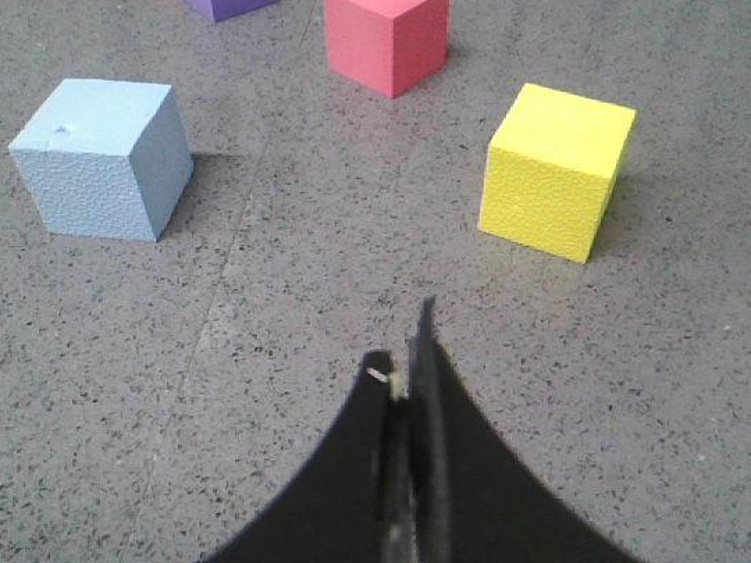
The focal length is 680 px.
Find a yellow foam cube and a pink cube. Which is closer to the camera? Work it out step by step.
Yellow foam cube: at (556, 146), depth ≈ 33.3 cm
Pink cube: at (387, 13), depth ≈ 43.1 cm
Depths: 33.3 < 43.1
Answer: yellow foam cube
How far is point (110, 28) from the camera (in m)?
0.530
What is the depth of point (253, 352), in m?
0.316
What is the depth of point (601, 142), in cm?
33.7
